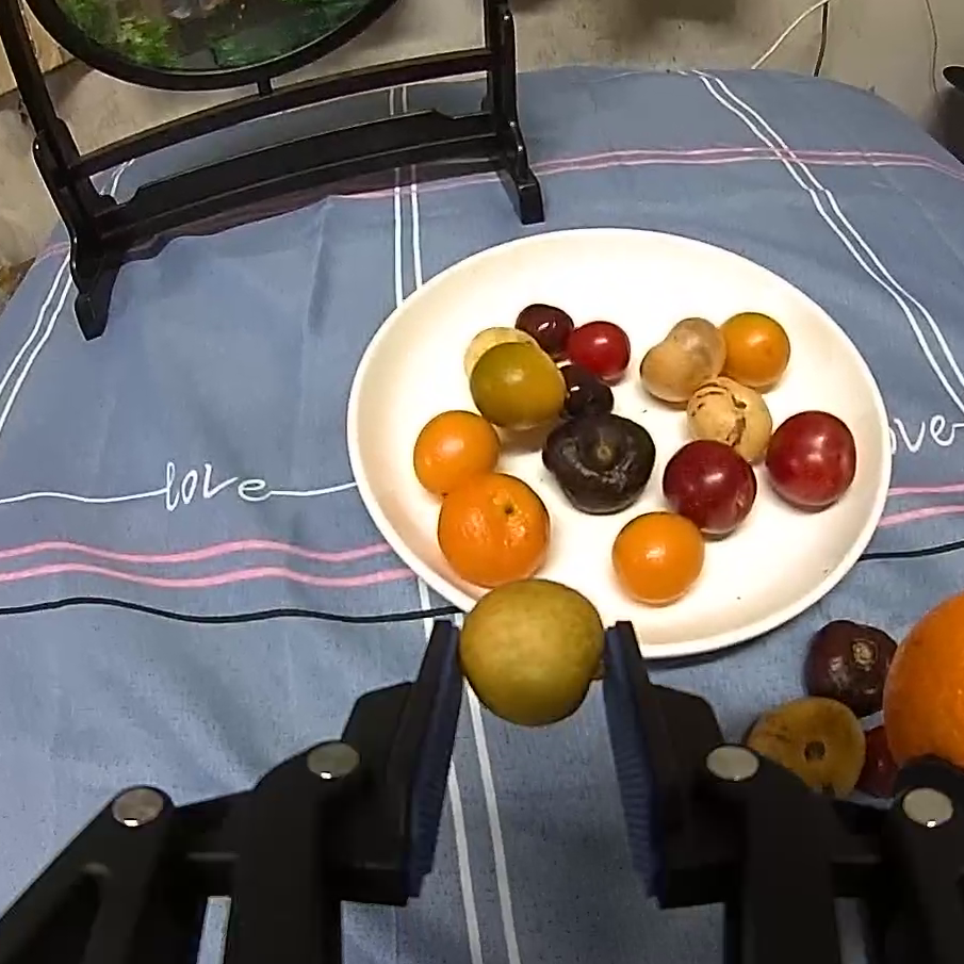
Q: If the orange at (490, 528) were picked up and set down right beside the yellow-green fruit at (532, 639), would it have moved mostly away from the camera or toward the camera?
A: Toward the camera.
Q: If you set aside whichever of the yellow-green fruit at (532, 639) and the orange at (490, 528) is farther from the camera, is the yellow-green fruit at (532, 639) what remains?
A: Yes.
